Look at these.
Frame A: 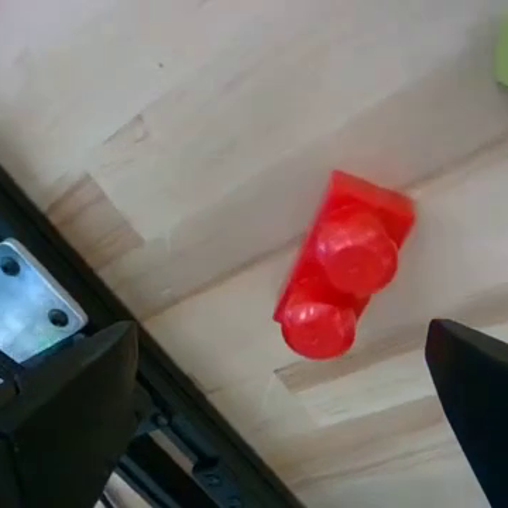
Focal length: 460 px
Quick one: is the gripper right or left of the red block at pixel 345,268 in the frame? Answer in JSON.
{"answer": "left"}
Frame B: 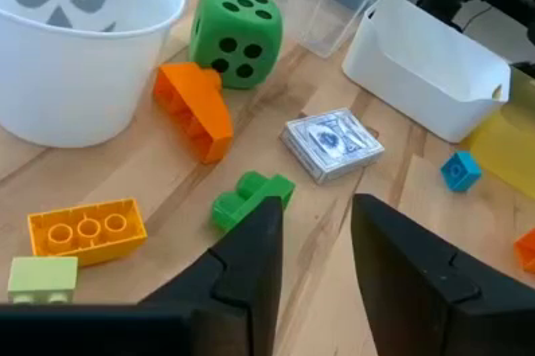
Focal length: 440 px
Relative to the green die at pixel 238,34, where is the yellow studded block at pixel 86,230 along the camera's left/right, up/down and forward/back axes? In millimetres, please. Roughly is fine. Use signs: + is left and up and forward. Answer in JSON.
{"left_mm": 83, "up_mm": -155, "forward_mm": -134}
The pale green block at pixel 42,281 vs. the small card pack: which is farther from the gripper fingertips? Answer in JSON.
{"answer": "small card pack"}
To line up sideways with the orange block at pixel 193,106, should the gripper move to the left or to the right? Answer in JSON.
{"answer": "left"}
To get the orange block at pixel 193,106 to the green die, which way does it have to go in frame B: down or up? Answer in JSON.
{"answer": "up"}
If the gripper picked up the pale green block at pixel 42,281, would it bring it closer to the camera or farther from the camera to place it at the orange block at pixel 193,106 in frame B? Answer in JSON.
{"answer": "farther"}
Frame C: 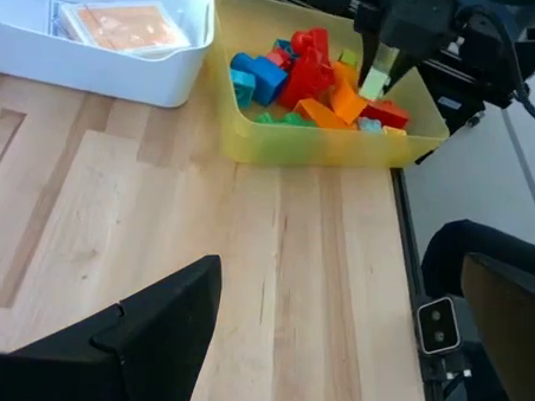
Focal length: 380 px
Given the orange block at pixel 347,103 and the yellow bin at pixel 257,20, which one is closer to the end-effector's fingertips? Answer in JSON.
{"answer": "orange block"}
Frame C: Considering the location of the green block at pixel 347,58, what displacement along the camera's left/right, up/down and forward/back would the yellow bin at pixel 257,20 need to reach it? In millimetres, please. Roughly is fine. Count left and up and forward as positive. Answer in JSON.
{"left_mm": -110, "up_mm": -26, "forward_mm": 50}
